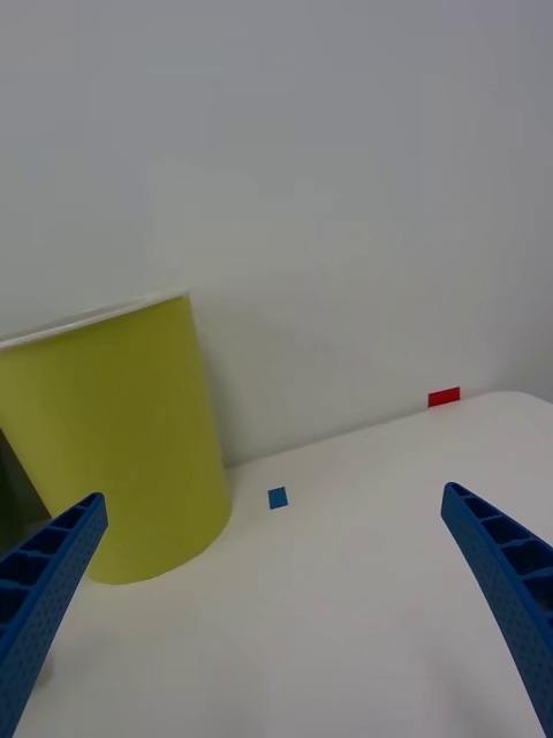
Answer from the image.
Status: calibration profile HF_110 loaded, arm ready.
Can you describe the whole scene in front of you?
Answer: I see a white surface against a plain pale wall, with a large yellow-green container with a white rim on the left. A small blue square lies on the surface near the container, and a small red piece is farther back on the right by the wall. Two blue gripper fingers reach in from the left and right edges.
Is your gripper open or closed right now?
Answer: Wide open
Need the closer of the light green bin seen at 115,450 and the surface at 449,319 to the camera.
Answer: The light green bin seen at 115,450.
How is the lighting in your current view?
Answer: Soft and somewhat dim
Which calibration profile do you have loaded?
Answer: The loaded calibration profile is HF_110.
